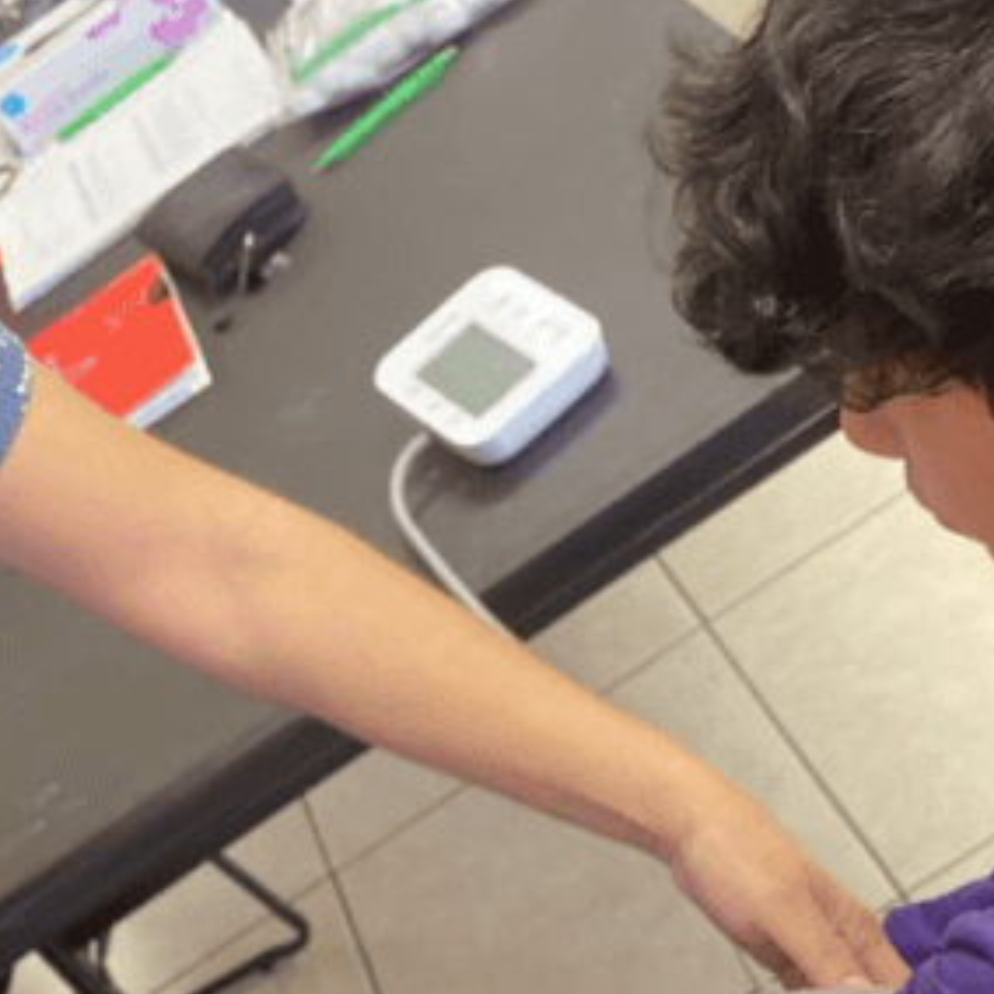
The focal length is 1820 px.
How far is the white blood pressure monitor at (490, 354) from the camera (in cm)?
121.8
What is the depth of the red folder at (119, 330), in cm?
138.2
